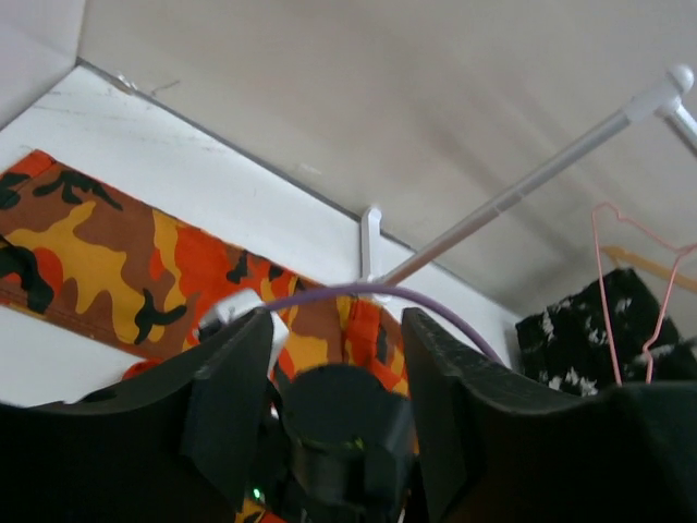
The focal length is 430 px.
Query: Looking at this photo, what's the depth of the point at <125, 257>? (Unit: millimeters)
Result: Around 485 millimeters.
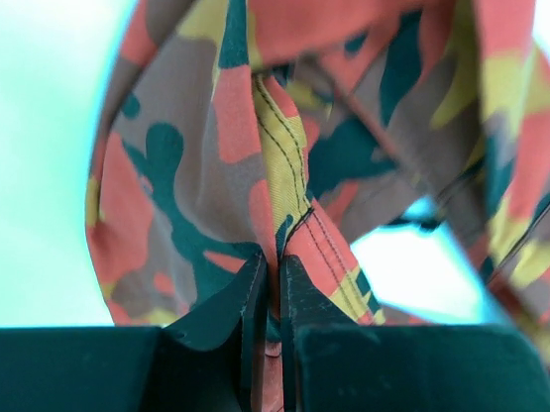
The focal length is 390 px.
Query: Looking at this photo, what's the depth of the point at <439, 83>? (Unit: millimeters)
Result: Around 222 millimeters.
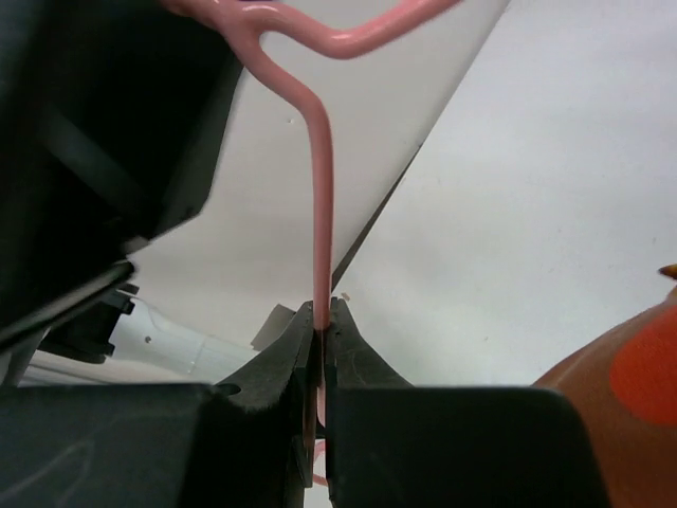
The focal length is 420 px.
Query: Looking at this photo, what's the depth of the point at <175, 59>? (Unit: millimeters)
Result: Around 86 millimeters.
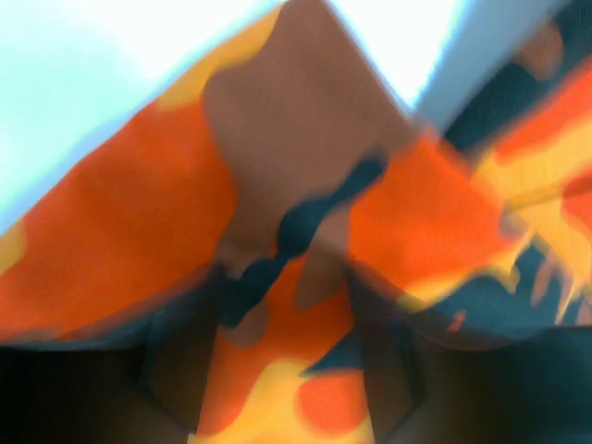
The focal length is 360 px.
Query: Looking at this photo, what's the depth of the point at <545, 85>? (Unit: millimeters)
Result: Around 140 millimeters.
